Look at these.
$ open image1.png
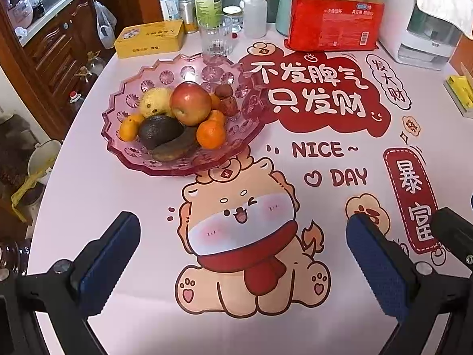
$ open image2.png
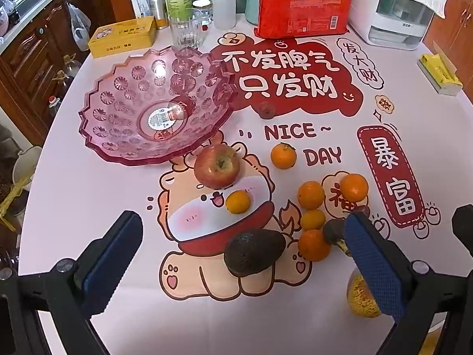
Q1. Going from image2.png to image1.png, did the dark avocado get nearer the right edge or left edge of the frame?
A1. left edge

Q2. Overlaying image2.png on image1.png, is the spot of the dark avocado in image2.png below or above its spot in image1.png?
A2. below

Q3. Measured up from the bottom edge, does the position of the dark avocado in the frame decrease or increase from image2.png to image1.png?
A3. increase

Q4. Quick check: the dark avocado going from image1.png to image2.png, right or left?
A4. right

